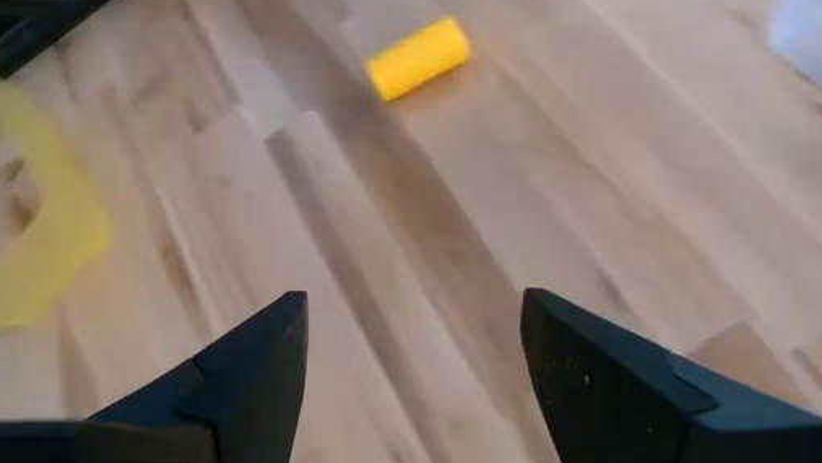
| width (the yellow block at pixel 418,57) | 30 mm |
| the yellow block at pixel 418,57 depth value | 329 mm |
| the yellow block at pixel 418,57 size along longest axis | 65 mm |
